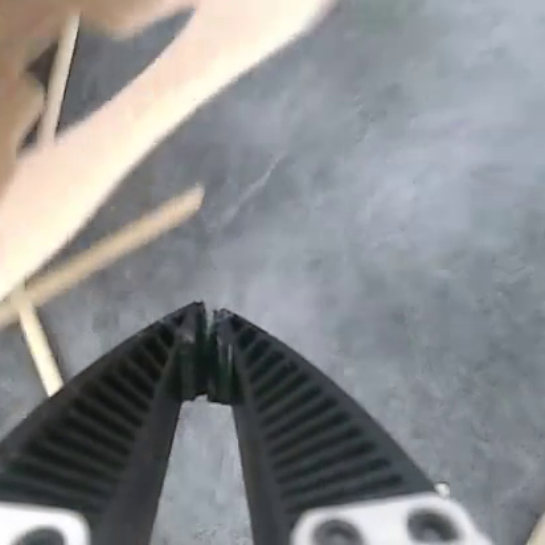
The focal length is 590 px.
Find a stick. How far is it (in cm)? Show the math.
Pixel: (60, 72)
Edges: (43, 144), (73, 15)
Size in pixels = √((73 − 43)² + (144 − 15)²) = 132 px
Actual size ≈ 5.1 cm
Depth = focal length × actual size / size in pixels = 590 × 5.1 / 132 = 22.8 cm
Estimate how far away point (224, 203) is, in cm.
22.3
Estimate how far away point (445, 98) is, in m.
0.235
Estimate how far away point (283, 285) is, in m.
0.223
